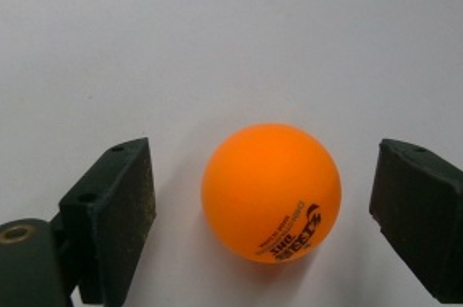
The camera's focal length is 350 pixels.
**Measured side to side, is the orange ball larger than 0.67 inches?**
yes

